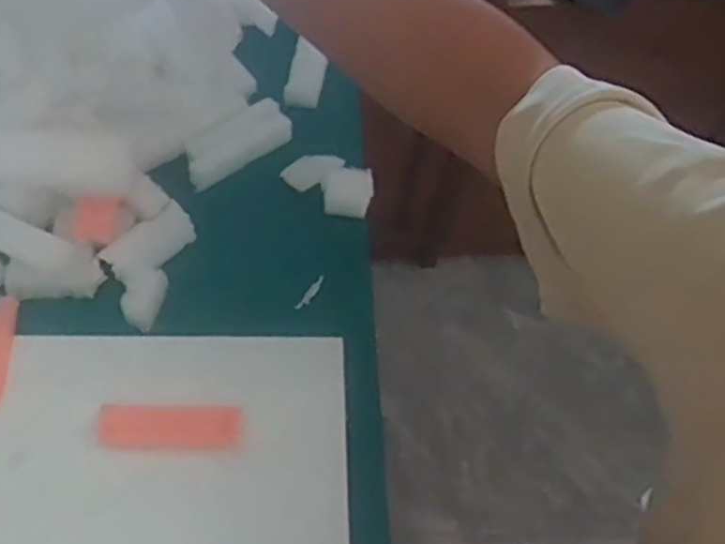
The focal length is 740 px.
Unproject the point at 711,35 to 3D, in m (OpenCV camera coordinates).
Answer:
(0.517, -0.353, 1.166)

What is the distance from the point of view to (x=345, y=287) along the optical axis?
537mm

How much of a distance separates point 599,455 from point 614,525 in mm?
109

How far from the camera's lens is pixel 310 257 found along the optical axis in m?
0.552

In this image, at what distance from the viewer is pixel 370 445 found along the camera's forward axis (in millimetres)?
476

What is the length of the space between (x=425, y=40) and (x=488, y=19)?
0.033 metres

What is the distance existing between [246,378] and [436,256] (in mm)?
973

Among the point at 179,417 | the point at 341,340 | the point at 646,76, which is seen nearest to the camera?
the point at 179,417

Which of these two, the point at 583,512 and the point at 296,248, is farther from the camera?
the point at 583,512

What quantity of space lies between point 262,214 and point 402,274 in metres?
0.860

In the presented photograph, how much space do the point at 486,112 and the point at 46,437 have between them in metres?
0.328

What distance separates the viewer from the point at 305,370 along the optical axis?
492 millimetres

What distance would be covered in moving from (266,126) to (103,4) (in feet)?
0.563

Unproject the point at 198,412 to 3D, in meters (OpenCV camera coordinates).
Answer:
(-0.103, 0.088, 0.459)

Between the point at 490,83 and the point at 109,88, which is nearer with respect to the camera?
the point at 490,83

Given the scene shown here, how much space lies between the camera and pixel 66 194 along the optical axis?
0.530 m

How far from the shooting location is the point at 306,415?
475mm

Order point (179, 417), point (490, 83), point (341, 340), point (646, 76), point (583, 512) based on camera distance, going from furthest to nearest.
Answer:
point (646, 76) > point (583, 512) > point (341, 340) > point (179, 417) > point (490, 83)

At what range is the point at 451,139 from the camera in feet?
1.414

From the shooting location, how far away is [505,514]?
3.995 feet

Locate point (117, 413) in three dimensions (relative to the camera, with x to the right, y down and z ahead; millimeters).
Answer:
(-155, 89, 457)

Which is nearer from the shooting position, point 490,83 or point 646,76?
point 490,83

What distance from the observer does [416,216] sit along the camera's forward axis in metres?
1.379
